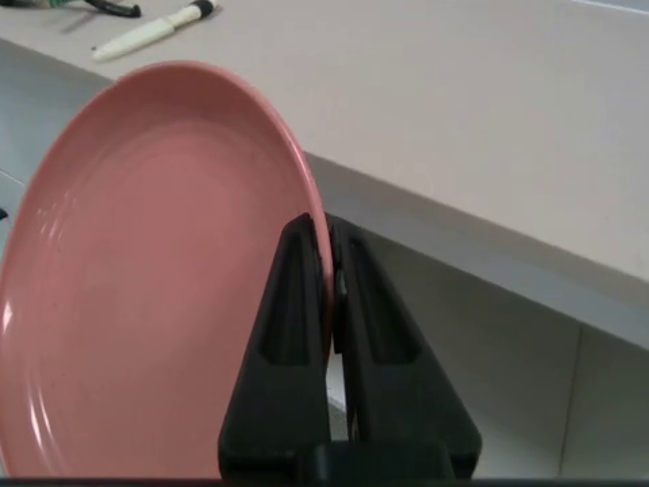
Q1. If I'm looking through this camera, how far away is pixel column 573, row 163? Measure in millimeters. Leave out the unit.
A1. 306

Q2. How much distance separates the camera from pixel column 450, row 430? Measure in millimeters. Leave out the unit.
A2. 69

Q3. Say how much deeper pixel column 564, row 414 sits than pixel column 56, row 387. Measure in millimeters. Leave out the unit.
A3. 390

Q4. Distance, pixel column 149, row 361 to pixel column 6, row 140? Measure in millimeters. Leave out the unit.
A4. 569

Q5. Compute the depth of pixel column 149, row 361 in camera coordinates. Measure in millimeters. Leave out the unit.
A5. 157

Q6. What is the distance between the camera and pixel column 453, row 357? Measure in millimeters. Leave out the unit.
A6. 600

